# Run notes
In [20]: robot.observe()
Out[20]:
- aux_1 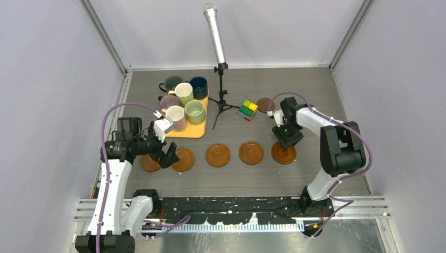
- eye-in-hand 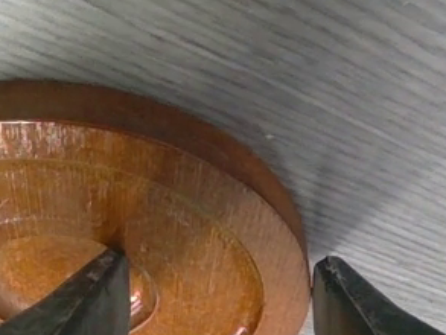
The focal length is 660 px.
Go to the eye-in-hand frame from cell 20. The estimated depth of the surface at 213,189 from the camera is 12.7 centimetres.
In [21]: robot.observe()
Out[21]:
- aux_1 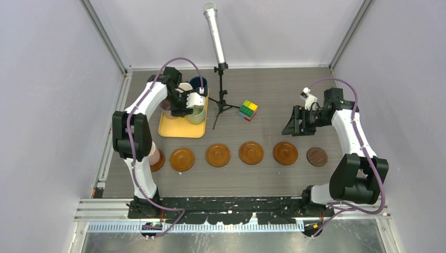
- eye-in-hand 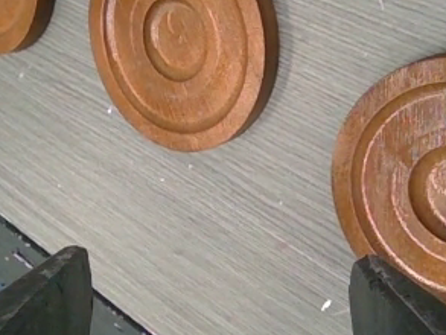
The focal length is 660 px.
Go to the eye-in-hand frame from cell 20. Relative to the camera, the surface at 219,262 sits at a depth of 14.3 centimetres.
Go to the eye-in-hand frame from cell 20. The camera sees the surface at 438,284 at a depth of 16.4 centimetres.
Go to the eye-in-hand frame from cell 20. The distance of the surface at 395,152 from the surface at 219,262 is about 4.4 centimetres.
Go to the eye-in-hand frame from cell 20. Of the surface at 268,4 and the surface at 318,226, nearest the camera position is the surface at 268,4.
